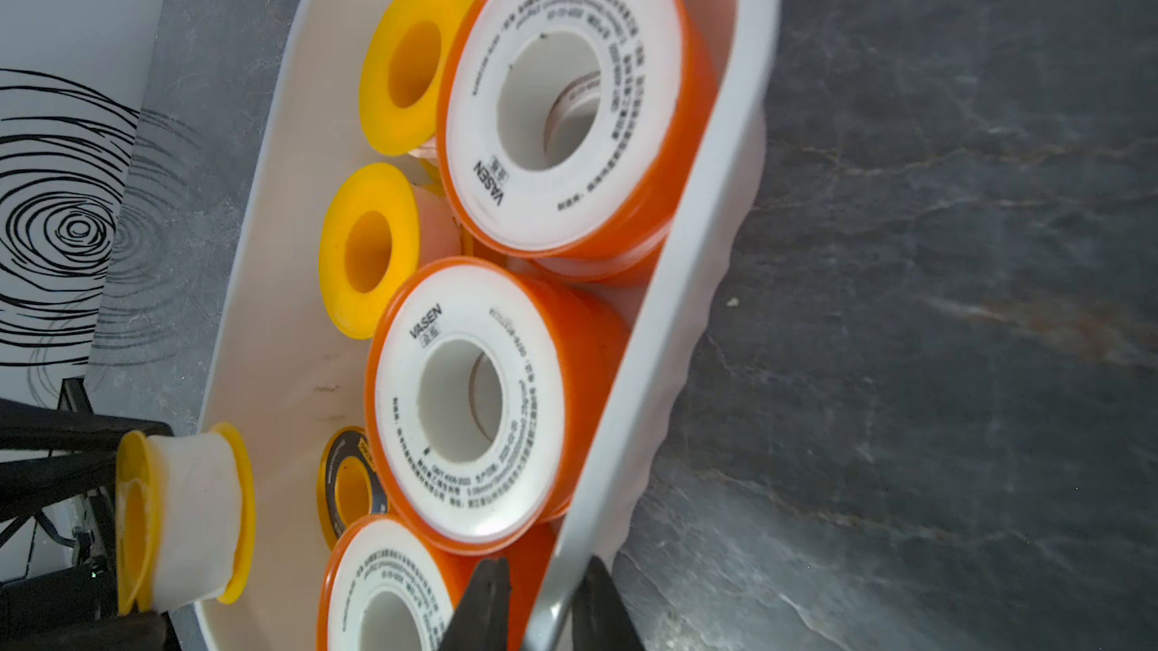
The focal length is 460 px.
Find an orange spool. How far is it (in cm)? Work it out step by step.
Location: (495, 348)
Endpoints: (429, 540), (523, 275)
Size in the image = √((523 − 429)² + (540 − 275)²) = 281 px
Real size ≈ 7.1 cm
Depth = focal length × real size / size in the image = 460 × 7.1 / 281 = 11.6 cm
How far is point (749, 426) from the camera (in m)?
0.128
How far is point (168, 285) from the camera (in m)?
0.398
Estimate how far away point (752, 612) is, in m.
0.124
